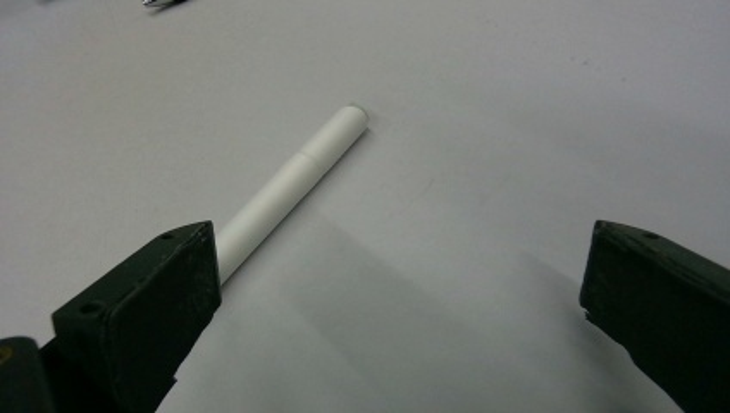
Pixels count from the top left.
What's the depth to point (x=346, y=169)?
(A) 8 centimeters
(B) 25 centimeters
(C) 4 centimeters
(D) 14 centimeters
D
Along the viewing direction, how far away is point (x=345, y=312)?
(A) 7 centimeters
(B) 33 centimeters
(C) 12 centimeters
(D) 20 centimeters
C
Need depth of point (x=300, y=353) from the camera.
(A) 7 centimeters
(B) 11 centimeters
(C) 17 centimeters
B
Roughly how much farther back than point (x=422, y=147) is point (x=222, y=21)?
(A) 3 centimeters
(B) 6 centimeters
B
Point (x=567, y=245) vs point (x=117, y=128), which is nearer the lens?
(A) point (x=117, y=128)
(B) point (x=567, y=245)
B
